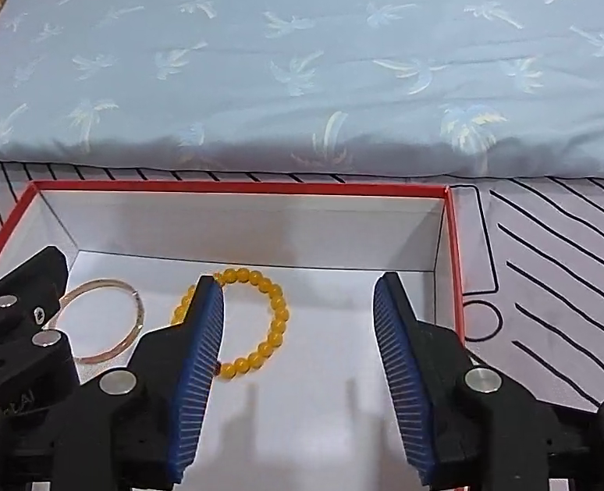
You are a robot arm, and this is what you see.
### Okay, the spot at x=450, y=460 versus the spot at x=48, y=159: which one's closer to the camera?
spot at x=450, y=460

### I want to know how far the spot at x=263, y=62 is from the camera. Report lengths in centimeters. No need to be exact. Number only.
34

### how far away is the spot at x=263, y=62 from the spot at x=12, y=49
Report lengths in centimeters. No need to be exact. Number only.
30

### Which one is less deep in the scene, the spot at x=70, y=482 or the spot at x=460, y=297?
spot at x=70, y=482

